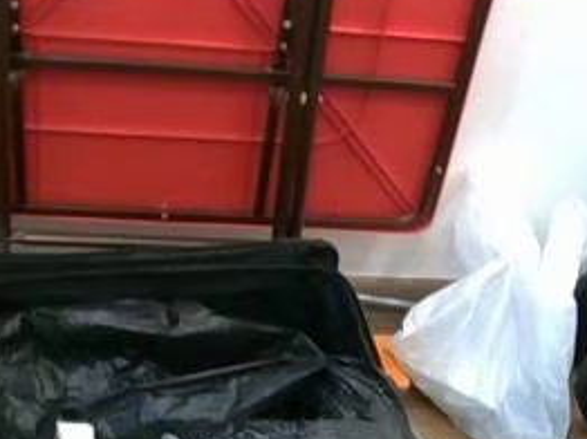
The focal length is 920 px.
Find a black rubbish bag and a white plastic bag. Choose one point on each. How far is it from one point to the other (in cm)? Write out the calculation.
Black rubbish bag: at (196, 346), depth: about 97.8 cm
White plastic bag: at (485, 346), depth: about 125.5 cm
Gap in the image plane: about 38.0 cm
Depth gap = 125.5 - 97.8 = 27.7 cm
Total distance = sqrt(gap in the image plane^2 + depth gap^2) = sqrt(38.0^2 + 27.7^2) = 47.0 cm
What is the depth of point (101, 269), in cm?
97.8
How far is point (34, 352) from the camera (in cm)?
97.5
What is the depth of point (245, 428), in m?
0.983
